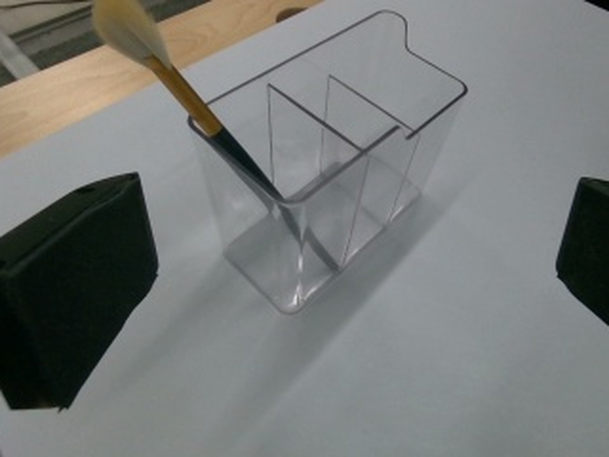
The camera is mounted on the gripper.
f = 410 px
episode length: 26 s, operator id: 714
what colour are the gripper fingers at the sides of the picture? black
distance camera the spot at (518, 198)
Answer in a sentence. The spot at (518, 198) sits about 275 mm away.
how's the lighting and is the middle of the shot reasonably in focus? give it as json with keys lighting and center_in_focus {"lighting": "a bit dim", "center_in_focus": true}
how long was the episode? the episode was 26 seconds long.
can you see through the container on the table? yes, it's clear
